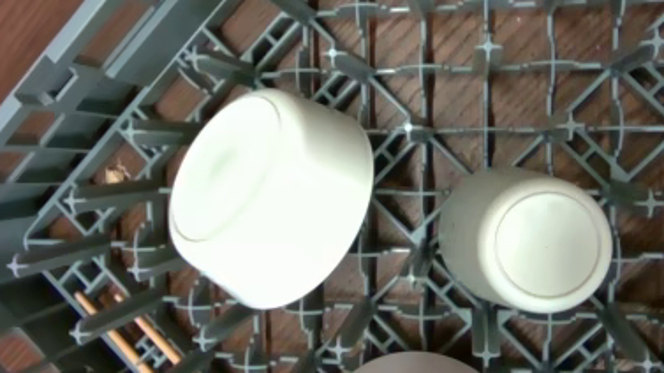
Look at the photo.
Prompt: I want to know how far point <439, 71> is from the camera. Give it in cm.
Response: Approximately 35.7 centimeters.

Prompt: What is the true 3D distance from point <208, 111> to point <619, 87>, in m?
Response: Straight line: 0.264 meters.

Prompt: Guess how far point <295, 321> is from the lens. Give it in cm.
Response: Maybe 38.7 centimeters.

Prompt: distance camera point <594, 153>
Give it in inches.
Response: Estimated at 13.3 inches.

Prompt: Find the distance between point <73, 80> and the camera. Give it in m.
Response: Maybe 0.330 meters.

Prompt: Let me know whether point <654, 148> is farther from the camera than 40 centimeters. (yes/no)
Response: no

